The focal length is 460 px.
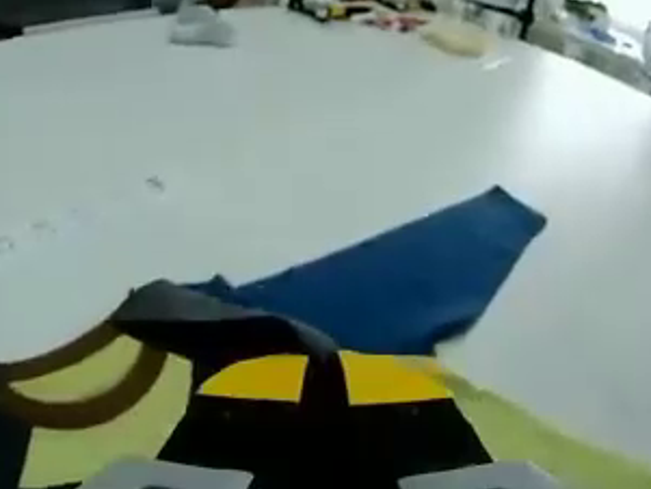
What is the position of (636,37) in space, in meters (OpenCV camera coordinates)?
(3.645, -2.179, 4.017)

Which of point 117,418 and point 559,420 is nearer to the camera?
point 117,418

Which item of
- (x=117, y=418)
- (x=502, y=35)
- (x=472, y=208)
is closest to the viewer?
(x=117, y=418)

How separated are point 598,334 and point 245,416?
0.398 meters

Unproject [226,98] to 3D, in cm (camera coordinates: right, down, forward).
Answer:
(-14.4, -20.5, 62.3)

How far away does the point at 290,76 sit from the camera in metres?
0.740

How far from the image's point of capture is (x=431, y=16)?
5.153 feet

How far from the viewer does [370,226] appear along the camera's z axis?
451 millimetres

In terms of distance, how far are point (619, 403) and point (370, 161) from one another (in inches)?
15.56

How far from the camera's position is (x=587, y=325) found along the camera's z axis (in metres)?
0.382

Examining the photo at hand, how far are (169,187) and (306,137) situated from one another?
0.682 feet

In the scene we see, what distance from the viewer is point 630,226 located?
545 millimetres

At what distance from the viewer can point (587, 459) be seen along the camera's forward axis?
0.266 meters

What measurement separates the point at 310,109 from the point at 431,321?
1.337 feet

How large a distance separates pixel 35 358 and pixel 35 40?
72.6cm

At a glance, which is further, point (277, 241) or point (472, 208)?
point (472, 208)

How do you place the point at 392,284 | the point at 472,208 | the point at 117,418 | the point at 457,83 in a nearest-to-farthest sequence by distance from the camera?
the point at 117,418
the point at 392,284
the point at 472,208
the point at 457,83

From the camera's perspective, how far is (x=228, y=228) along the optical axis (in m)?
0.407

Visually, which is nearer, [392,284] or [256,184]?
[392,284]

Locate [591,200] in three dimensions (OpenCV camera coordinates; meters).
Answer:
(0.383, -0.047, 0.584)

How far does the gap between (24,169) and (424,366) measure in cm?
41.9

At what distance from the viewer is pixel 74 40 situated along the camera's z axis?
718mm

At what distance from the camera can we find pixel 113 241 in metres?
0.361
